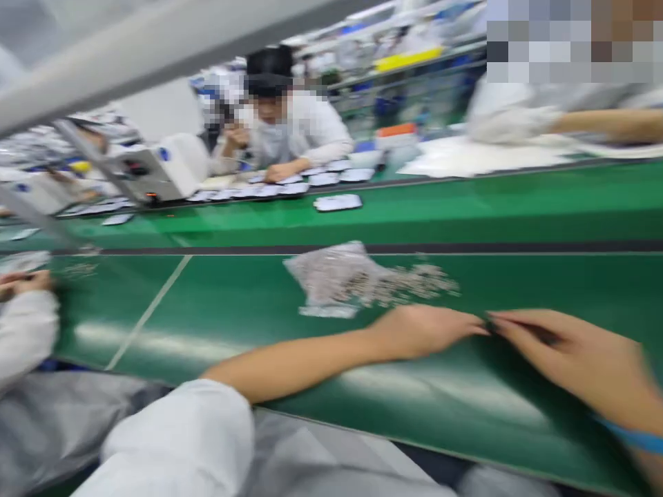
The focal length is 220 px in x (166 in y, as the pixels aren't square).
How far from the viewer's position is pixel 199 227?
0.968m

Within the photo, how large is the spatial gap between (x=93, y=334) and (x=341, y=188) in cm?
91.2

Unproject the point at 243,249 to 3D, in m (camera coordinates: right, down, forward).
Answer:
(-0.502, 0.011, 1.191)

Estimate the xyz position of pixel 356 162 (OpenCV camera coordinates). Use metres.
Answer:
(0.085, -0.431, 0.902)

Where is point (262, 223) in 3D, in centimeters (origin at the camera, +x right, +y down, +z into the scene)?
(-34.5, -17.4, 107.3)

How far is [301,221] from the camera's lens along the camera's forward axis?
3.711 ft

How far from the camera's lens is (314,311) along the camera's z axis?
0.401m

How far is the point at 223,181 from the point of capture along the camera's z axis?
0.880 metres

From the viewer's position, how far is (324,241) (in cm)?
127.2

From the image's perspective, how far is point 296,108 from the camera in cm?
90.5

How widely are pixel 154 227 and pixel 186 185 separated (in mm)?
369

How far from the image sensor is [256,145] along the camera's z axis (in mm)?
897

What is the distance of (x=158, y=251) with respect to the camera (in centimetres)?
101.3

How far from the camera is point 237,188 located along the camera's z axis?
81.6 centimetres
